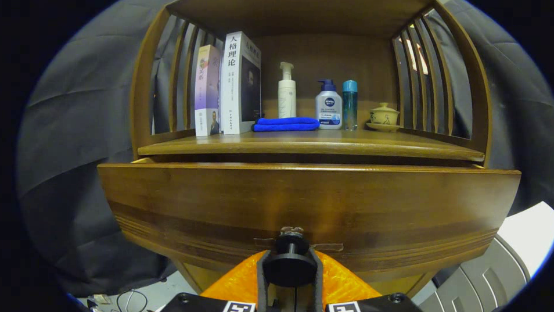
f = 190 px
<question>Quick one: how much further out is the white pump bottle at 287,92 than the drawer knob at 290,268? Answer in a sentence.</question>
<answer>The white pump bottle at 287,92 is more remote from the camera than the drawer knob at 290,268 by 334 mm.</answer>
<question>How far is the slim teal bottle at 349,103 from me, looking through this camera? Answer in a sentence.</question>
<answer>From where the picture was taken, the slim teal bottle at 349,103 is about 412 mm away.</answer>
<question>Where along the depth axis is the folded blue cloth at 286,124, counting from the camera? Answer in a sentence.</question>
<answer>The estimated depth of the folded blue cloth at 286,124 from the camera is 392 mm.</answer>
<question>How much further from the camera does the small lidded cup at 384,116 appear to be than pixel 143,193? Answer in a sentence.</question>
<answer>The distance from the camera to the small lidded cup at 384,116 exceeds that to pixel 143,193 by 224 mm.</answer>
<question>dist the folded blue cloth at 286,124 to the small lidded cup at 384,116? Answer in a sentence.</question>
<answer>The vector from the folded blue cloth at 286,124 to the small lidded cup at 384,116 has a length of 234 mm.</answer>
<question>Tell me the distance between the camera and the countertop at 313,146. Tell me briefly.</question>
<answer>The depth of the countertop at 313,146 is 199 mm.</answer>
